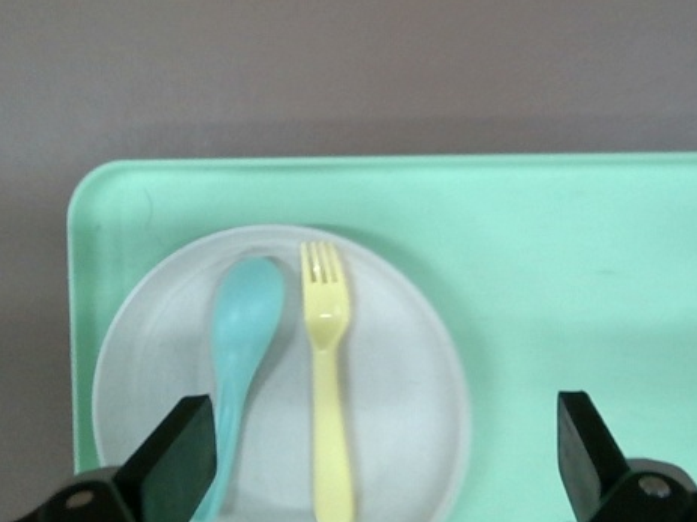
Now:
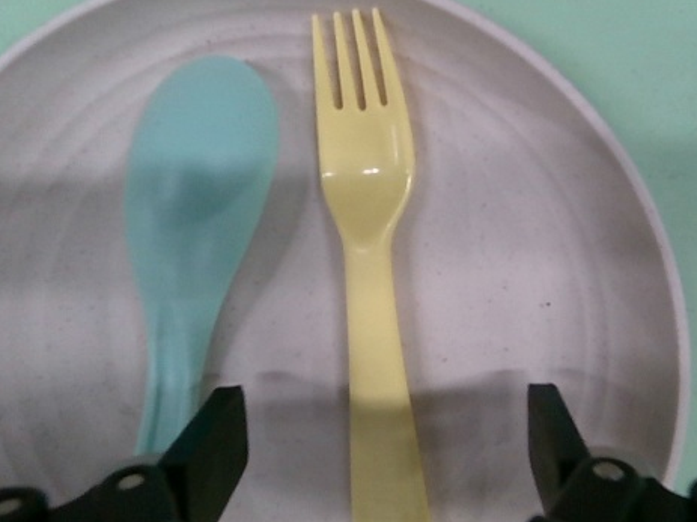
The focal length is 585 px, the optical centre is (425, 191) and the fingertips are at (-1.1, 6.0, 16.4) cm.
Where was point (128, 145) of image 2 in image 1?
[212, 293]
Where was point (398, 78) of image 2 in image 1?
[341, 270]
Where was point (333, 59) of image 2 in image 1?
[310, 260]
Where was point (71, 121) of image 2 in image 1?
[187, 281]
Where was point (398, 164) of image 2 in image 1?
[340, 312]
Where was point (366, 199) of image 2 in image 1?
[324, 328]
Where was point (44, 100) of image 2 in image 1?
[176, 274]
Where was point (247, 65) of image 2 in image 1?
[271, 259]
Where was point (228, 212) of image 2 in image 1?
[259, 330]
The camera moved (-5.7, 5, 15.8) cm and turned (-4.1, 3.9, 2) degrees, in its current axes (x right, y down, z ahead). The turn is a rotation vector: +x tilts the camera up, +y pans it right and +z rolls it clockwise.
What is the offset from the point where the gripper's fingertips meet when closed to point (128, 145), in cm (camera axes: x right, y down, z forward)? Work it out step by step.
In image 1: (212, 293)
Lens distortion: small
Without the rotation = (212, 293) rotated by (4.1, -3.9, -2) degrees = (171, 261)
Shift in y = 261 − 145 = 116 px
Pixels from centre = 261 − 191 = 70 px
Depth = (focal length × move down − pixels from centre × move ahead) ÷ shift = (585 × 5 − 70 × 15.8) ÷ 116 = (2925 − 1106) ÷ 116 = 1819 ÷ 116 = 15.7 cm
Right of the camera = (x − centre x) × depth ÷ focal length = (128 − 425) × 15.7 ÷ 585 = -8.0 cm
Down from the camera = (y − centre y) × depth ÷ focal length = (145 − 191) × 15.7 ÷ 585 = -1.2 cm
Offset = (right, down, depth) − fingertips = (-8.0, -1.2, 15.7) − (-1.1, 6.0, 16.4) = (-6.9, -7.2, -0.7) cm
Would closing now pinch that exact spot? no
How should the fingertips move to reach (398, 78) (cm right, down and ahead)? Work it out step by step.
In image 1: (341, 270)
Lens distortion: small
Without the rotation = (341, 270) rotated by (4.1, -3.9, -2) degrees = (303, 232)
Shift in y = 232 − 78 = 154 px
Pixels from centre = 232 − 191 = 41 px
Depth = (focal length × move down − pixels from centre × move ahead) ÷ shift = (585 × 5 − 41 × 15.8) ÷ 154 = (2925 − 647.8) ÷ 154 = 2277.2 ÷ 154 = 14.8 cm
Right of the camera = (x − centre x) × depth ÷ focal length = (398 − 425) × 14.8 ÷ 585 = -0.7 cm
Down from the camera = (y − centre y) × depth ÷ focal length = (78 − 191) × 14.8 ÷ 585 = -2.9 cm
Offset = (right, down, depth) − fingertips = (-0.7, -2.9, 14.8) − (-1.1, 6.0, 16.4) = (0.4, -8.9, -1.6) cm
Would closing now pinch that exact spot? no
